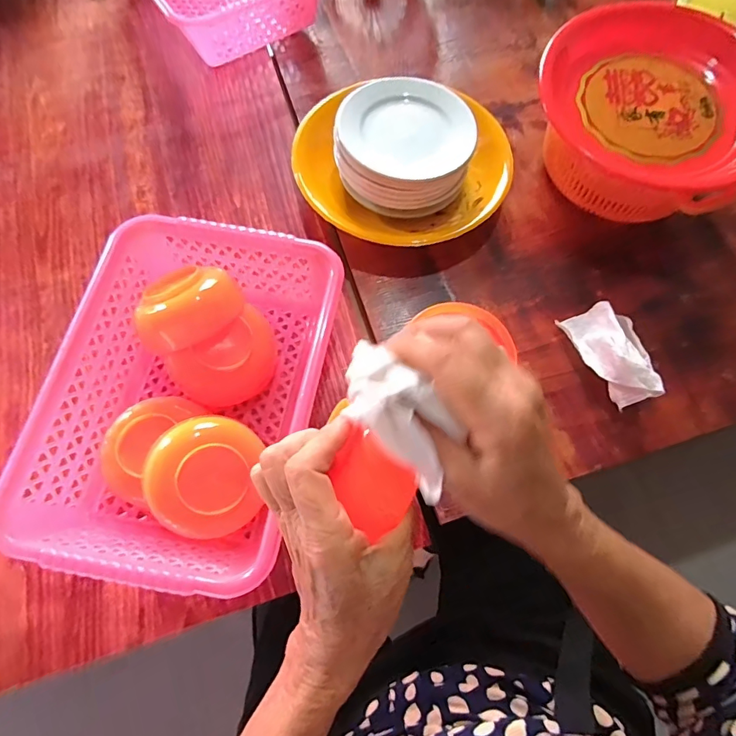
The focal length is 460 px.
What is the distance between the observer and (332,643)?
0.229m

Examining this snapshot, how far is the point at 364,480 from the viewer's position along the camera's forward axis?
0.788 feet

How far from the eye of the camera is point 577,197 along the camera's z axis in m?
0.530

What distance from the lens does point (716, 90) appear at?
0.498m

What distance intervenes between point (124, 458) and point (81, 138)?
1.408 ft

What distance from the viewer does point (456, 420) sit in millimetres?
216

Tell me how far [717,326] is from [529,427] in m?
0.412

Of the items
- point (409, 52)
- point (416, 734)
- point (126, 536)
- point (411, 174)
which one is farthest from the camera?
point (409, 52)

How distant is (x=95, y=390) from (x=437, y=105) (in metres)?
0.452

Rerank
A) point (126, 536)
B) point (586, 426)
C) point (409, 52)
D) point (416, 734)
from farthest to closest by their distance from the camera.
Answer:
point (409, 52) → point (586, 426) → point (126, 536) → point (416, 734)

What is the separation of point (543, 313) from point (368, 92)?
11.90 inches

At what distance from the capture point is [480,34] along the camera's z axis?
2.273 feet

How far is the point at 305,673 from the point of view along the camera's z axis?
0.234m

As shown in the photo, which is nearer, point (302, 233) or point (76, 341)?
point (76, 341)

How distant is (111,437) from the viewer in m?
0.404

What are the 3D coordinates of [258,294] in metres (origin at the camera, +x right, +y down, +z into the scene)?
(-0.114, -0.076, 0.491)

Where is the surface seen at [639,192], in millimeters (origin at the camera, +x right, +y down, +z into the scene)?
(286, -183, 478)

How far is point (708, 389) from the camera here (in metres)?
0.455

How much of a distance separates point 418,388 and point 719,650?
0.231 meters

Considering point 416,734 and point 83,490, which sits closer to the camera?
point 416,734

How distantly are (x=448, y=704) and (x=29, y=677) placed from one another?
0.335 m

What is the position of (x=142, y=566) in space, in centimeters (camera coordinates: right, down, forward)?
(-16.4, 14.6, 33.9)

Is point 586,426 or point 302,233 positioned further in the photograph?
point 302,233
